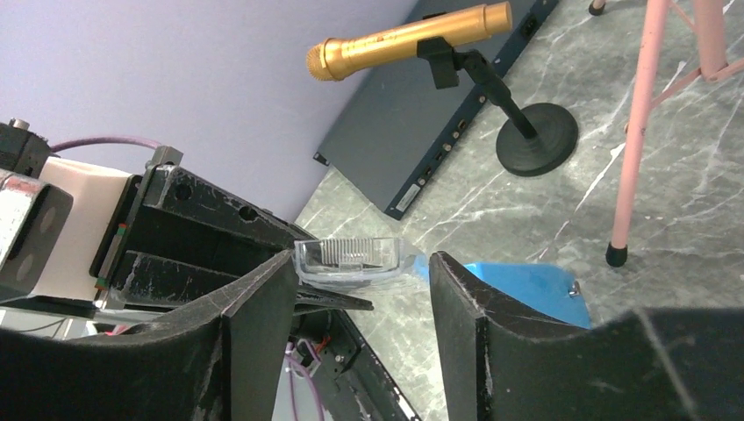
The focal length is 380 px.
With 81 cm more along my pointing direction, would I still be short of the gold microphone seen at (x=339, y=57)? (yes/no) no
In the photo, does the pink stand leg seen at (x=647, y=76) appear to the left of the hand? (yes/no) no
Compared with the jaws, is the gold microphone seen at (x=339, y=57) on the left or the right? left
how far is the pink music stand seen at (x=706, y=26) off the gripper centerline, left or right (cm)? right: 29.3 cm
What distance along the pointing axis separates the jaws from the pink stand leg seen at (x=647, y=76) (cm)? ~19.0 cm
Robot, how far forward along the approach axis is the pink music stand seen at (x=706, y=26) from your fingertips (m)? ~0.256 m
